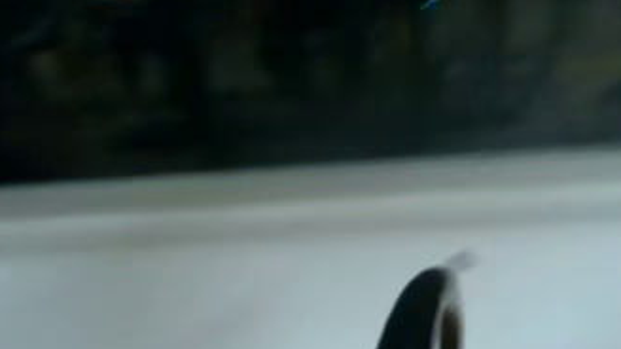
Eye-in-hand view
Q1. What's the distance to the point at <89, 270> from the camera position? Tell me briefly.
A1. About 49.4 centimeters from the camera.

Q2. Find the distance between the point at <214, 241> and the camera. Tell me briefly.
A2. I'd estimate 46.7 centimeters.

Q3. What's the camera depth reading for the point at <74, 129>? Tell me briefly.
A3. It's 51.0 centimeters away.

Q4. Is the point at <192, 190> less than 30 centimeters from the camera? (Y/N)
A4. N

